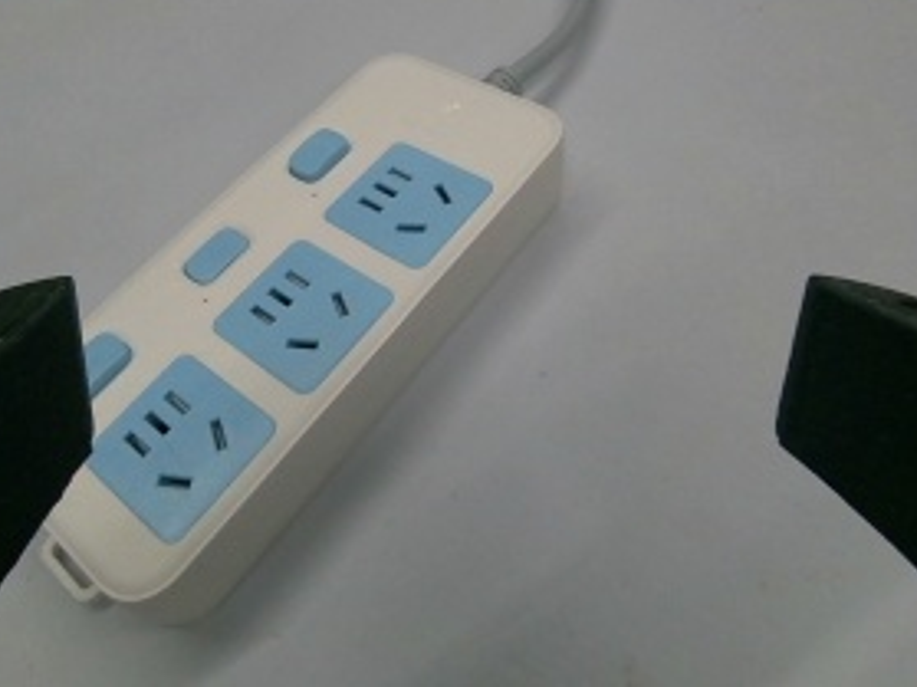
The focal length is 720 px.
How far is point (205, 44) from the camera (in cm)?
29.3
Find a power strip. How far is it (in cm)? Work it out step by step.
Pixel: (267, 333)
Opposite edges: (56, 574), (477, 82)
Apparent size = sqrt((477 - 56)^2 + (574 - 82)^2) = 648 px
Real size ≈ 16.8 cm
Distance = focal length * real size / apparent size = 720 * 16.8 / 648 = 18.7 cm
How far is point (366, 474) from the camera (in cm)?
18.0
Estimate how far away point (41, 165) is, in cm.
26.9
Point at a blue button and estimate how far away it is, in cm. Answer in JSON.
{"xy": [317, 156], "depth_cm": 20.1}
